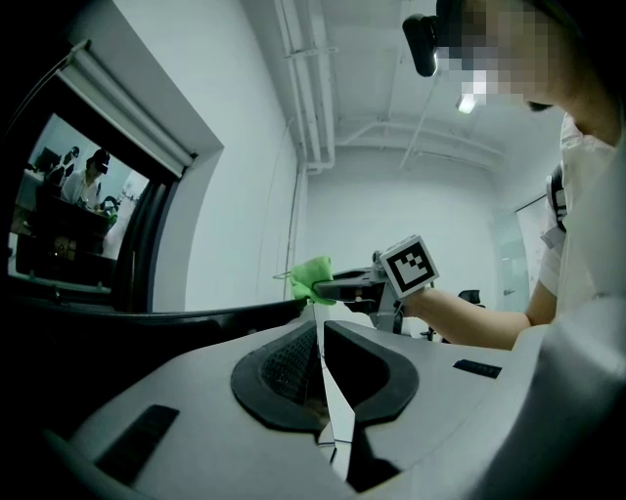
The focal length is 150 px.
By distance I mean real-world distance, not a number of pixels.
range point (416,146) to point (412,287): 2.84 m
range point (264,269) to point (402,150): 2.95 m
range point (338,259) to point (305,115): 1.67 m
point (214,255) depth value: 0.53 m
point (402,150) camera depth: 2.17 m
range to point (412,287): 0.17 m
